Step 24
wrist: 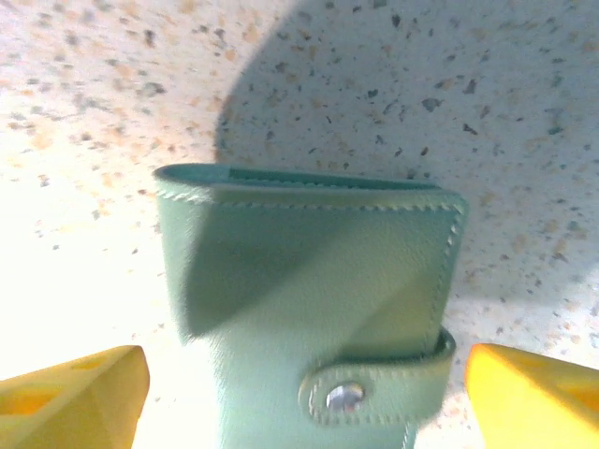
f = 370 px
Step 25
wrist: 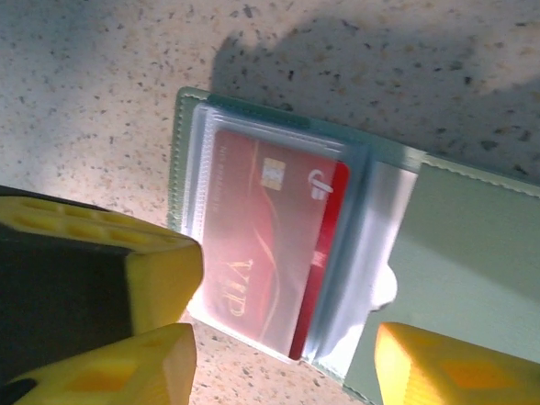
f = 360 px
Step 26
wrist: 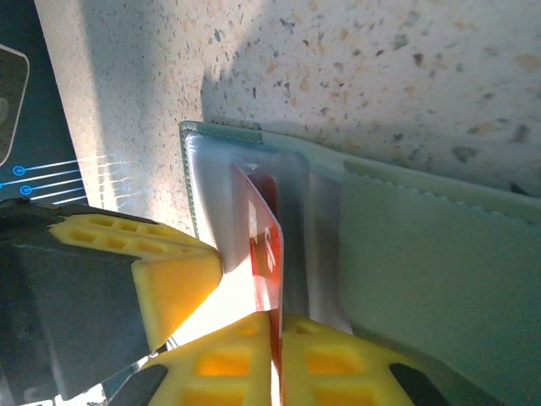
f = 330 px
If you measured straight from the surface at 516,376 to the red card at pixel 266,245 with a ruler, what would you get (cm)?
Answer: 6cm
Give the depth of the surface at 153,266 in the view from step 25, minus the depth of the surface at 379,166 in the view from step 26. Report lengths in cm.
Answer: 2cm
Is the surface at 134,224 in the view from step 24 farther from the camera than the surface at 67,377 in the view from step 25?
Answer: yes
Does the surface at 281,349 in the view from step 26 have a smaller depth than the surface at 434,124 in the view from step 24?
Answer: yes
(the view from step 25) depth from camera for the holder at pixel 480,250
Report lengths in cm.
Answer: 11cm
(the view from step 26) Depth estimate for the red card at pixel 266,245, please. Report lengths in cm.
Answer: 10cm
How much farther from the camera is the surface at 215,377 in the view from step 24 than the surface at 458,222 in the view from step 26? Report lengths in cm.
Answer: 3cm
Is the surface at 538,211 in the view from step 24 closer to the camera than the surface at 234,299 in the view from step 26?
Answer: yes
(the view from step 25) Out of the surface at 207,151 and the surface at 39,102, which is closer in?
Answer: the surface at 207,151
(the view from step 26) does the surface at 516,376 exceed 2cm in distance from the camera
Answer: yes
